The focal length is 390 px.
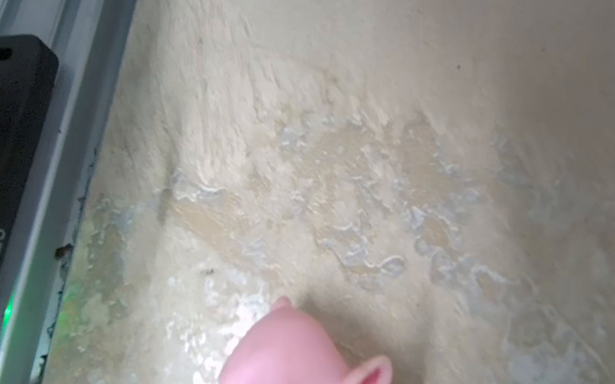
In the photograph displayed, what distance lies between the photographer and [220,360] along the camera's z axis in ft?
0.38

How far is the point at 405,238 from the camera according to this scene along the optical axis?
119 millimetres

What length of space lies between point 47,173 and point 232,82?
7.6 centimetres

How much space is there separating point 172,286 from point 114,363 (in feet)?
0.09

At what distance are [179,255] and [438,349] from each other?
8.5 cm

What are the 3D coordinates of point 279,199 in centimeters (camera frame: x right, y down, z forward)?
(-0.9, 0.3, 13.4)

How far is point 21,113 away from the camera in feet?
0.53

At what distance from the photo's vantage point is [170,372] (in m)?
0.12

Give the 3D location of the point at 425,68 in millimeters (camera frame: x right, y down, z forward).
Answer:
(43, -41, 142)

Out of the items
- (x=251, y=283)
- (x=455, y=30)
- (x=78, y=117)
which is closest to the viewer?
(x=251, y=283)

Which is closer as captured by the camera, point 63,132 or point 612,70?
point 612,70

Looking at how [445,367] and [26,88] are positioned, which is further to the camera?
[26,88]

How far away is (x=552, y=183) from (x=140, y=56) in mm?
161

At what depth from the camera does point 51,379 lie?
12.5cm

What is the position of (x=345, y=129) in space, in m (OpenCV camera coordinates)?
(0.014, -0.020, 0.139)

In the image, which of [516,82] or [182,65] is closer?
[516,82]

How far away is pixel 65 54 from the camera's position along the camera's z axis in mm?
183

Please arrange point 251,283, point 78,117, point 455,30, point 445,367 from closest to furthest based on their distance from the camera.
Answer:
point 445,367
point 251,283
point 455,30
point 78,117

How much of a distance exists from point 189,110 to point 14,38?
81 millimetres

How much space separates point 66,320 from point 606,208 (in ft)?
0.56

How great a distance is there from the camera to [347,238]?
12.3cm

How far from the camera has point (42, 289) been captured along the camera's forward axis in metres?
0.14

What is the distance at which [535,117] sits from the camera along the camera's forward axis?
12.6cm
